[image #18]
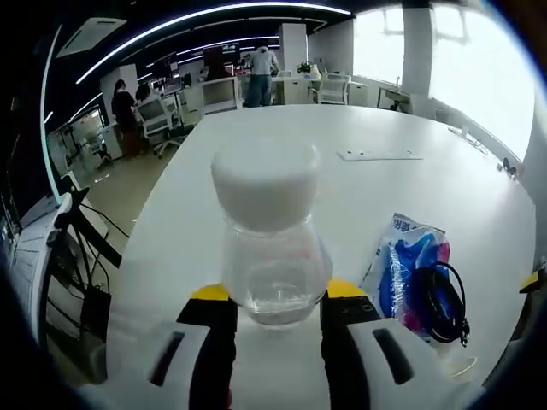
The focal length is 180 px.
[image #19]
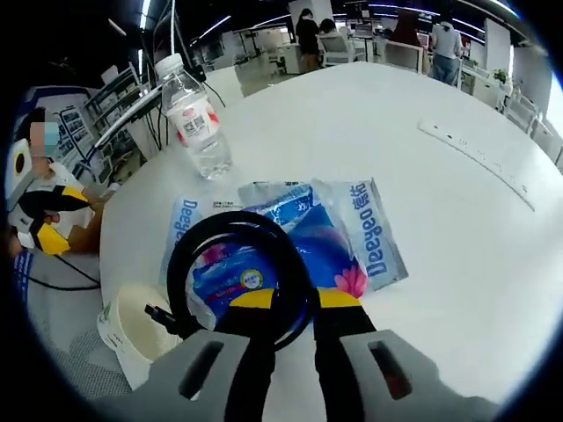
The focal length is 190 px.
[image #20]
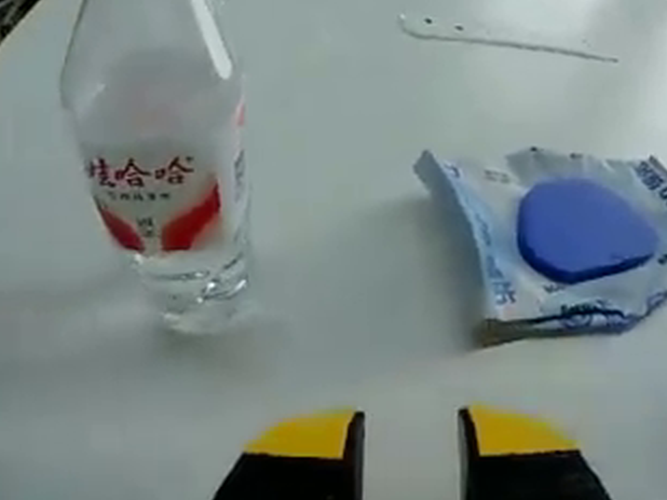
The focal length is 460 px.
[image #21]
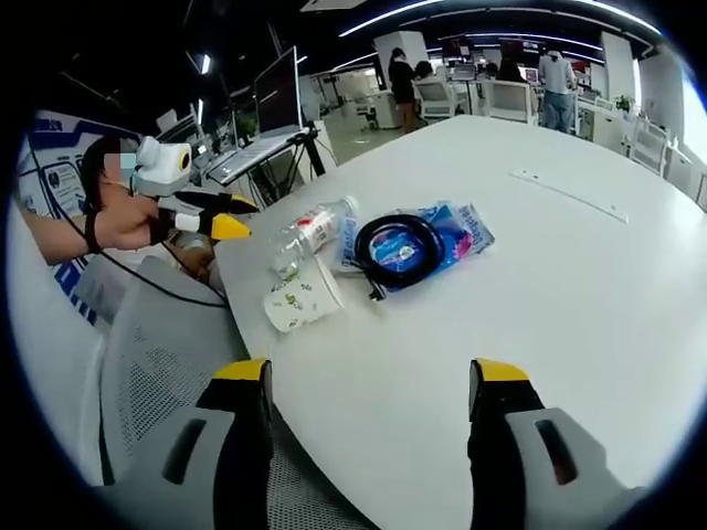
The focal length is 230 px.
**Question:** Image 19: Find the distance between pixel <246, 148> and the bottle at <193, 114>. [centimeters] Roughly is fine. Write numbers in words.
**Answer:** Eleven centimetres.

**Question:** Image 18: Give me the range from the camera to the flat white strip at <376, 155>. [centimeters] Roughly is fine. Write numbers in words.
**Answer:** Forty centimetres.

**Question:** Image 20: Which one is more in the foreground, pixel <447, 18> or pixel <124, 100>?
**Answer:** Pixel <124, 100>.

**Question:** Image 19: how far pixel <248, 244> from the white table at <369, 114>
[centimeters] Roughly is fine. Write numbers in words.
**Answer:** Thirty centimetres.

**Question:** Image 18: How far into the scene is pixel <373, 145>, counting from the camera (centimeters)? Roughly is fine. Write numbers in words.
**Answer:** Forty-five centimetres.

